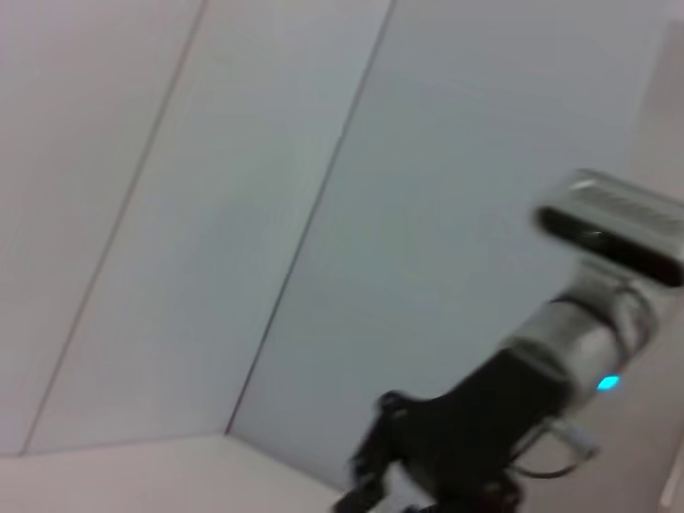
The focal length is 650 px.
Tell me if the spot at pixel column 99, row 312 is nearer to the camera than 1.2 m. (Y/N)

Y

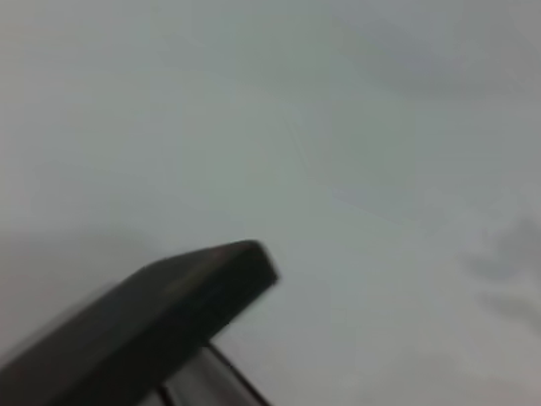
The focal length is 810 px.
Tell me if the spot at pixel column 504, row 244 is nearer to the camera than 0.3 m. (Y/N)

N

